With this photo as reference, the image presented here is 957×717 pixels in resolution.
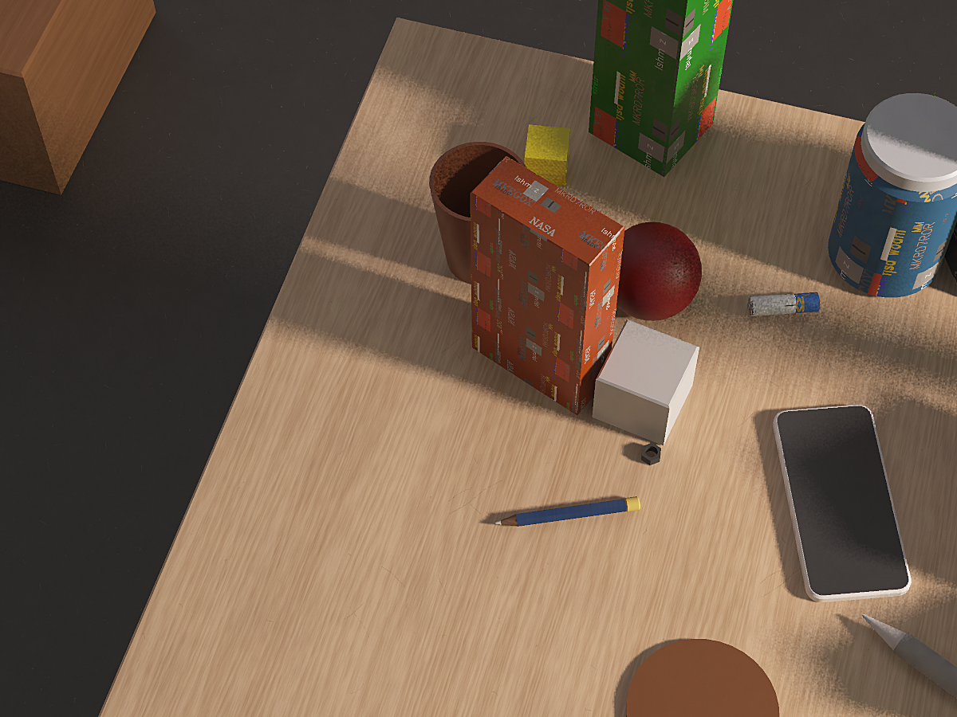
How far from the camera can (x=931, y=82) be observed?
8.650ft

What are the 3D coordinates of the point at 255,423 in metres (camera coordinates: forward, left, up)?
(1.307, 0.156, -0.046)

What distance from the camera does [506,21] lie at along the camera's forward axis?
106.28 inches

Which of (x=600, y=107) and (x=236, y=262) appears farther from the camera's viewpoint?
(x=236, y=262)

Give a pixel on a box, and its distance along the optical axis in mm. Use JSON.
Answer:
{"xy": [542, 282], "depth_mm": 1204}

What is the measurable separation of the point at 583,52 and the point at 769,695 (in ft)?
5.290

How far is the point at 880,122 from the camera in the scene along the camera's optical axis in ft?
4.152

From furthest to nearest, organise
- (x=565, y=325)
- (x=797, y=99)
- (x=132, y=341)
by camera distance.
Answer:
(x=797, y=99) > (x=132, y=341) > (x=565, y=325)

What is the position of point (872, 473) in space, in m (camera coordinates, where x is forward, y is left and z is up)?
(1.274, -0.269, -0.079)

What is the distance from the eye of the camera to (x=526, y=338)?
4.181 feet

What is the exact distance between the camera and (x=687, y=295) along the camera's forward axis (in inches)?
51.60

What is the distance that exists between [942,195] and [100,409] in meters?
1.368

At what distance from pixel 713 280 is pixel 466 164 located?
0.663 ft

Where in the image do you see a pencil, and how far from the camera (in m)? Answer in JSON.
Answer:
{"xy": [573, 512], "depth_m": 1.259}

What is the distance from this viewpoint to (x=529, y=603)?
1233 millimetres

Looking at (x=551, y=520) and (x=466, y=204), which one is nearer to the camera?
(x=551, y=520)

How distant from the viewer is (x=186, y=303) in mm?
2443

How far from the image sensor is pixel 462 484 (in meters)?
1.280

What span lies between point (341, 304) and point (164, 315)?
1.118 metres
